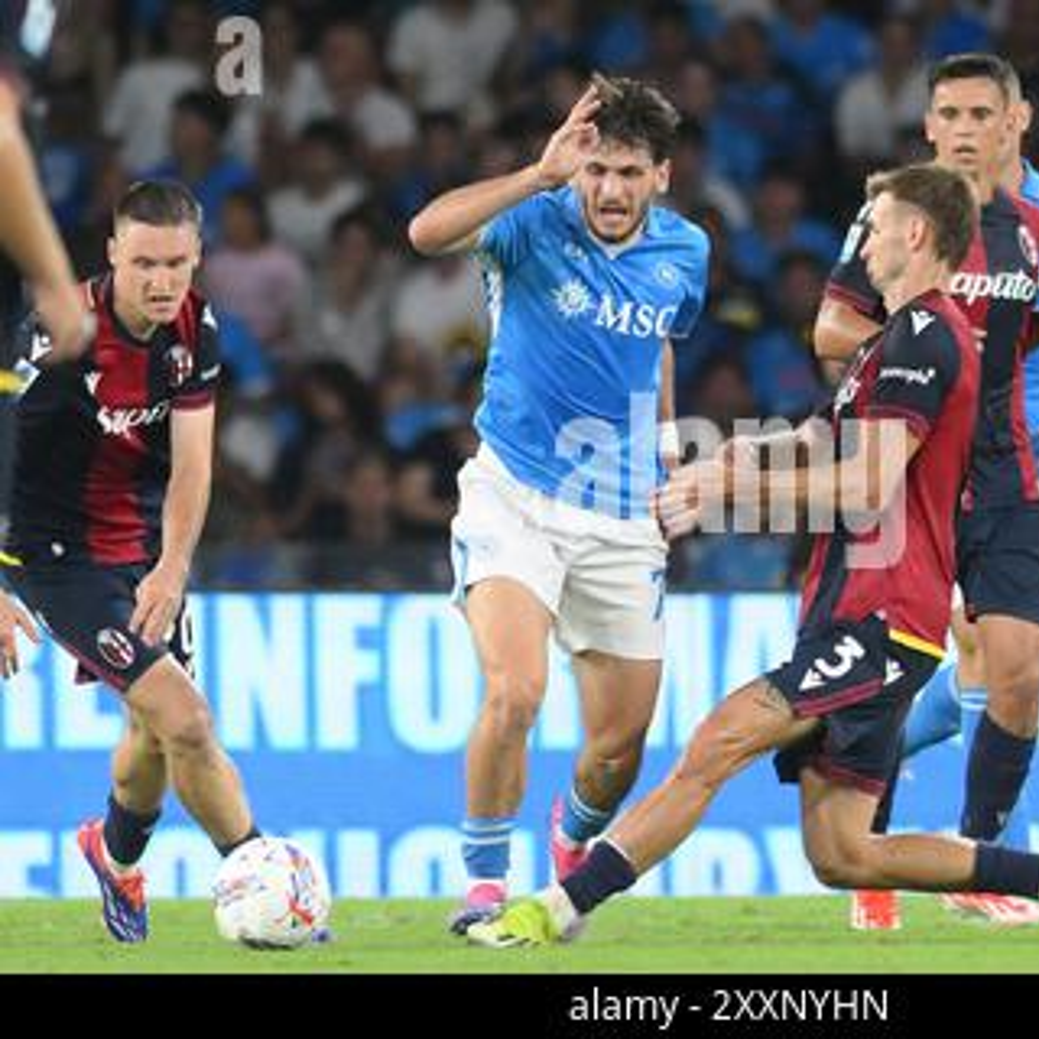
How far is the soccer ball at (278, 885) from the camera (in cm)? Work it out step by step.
Endpoints: (212, 891), (330, 892)
True span ≈ 30.7 cm
Span in the image = √((330 - 212)² + (892 - 891)²) = 118 px
Focal length ≈ 3720 px
Depth = focal length · true span / span in the image = 3720 · 30.7 / 118 = 967.8 cm
